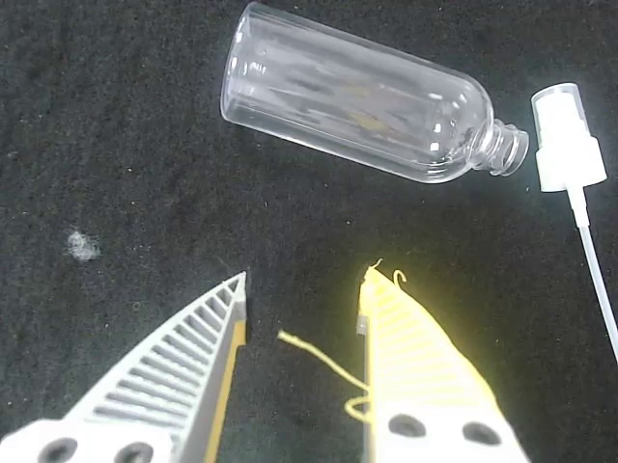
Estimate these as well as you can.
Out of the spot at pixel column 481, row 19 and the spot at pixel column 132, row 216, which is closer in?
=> The spot at pixel column 132, row 216
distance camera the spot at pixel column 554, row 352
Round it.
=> 18 cm
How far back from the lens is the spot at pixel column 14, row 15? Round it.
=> 17 cm
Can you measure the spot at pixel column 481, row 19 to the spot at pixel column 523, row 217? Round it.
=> 9 cm
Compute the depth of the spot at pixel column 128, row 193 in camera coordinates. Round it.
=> 17 cm
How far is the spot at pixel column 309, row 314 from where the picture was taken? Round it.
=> 18 cm
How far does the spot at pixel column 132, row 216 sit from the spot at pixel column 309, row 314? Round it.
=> 8 cm
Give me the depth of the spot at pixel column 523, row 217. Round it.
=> 19 cm
